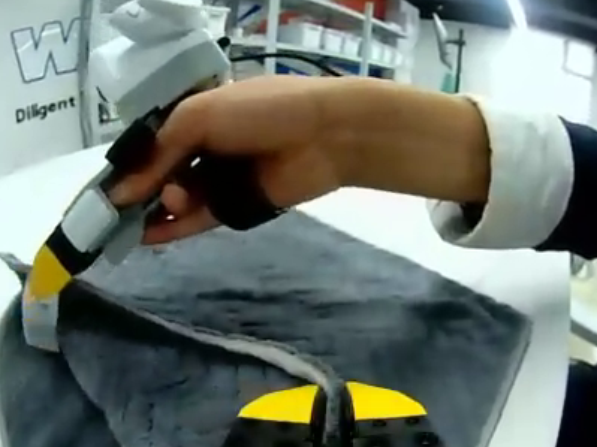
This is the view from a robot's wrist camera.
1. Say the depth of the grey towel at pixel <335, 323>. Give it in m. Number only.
0.21
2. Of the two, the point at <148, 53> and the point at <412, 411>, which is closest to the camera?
point at <412, 411>
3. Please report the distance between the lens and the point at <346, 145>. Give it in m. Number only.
0.15
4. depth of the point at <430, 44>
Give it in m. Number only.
4.69
